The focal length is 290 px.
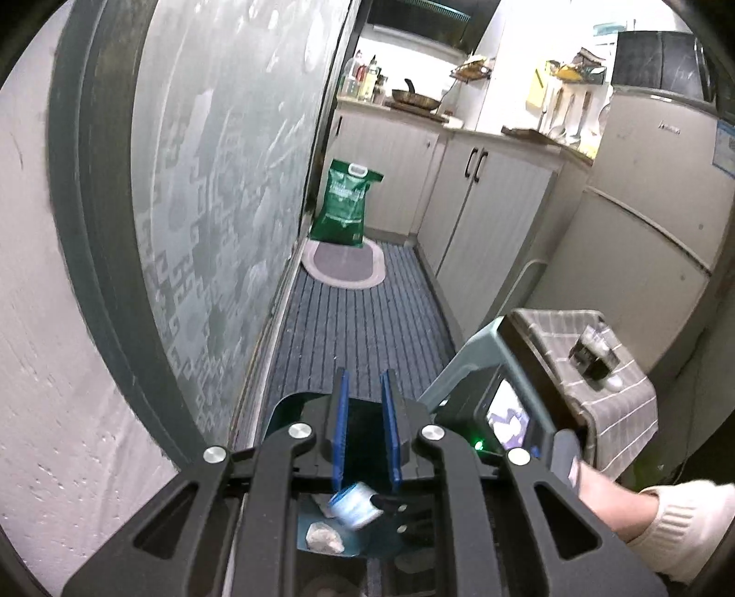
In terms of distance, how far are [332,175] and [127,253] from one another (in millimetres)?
1306

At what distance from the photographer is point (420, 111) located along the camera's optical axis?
1.18 m

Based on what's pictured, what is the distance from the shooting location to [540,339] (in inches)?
11.24

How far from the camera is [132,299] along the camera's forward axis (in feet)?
0.41

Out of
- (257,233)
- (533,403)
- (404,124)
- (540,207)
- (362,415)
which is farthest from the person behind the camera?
(404,124)

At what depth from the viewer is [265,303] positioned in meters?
0.64

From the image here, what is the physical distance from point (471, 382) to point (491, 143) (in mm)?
990

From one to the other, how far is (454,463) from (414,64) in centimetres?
204.2

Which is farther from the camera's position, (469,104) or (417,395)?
(469,104)

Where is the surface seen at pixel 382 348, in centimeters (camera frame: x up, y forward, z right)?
(-15.9, 89.1, 4.8)

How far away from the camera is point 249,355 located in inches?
20.75

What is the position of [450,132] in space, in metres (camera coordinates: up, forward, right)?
(0.845, 1.227, 0.424)

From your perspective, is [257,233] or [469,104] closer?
[257,233]

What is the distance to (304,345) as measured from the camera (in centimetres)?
82.6

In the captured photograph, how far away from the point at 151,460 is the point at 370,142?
1450 mm

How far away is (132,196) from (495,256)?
0.86m

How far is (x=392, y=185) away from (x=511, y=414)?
4.636ft

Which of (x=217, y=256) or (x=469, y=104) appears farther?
(x=469, y=104)

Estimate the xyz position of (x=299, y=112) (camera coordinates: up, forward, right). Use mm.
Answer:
(403, 507, -145)

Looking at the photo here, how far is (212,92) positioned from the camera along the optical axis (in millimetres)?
160

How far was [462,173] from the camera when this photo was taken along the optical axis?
1075 millimetres

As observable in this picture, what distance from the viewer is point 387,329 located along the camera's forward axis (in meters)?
0.97

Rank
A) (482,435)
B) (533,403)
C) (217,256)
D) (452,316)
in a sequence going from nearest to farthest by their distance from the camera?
(482,435)
(533,403)
(217,256)
(452,316)
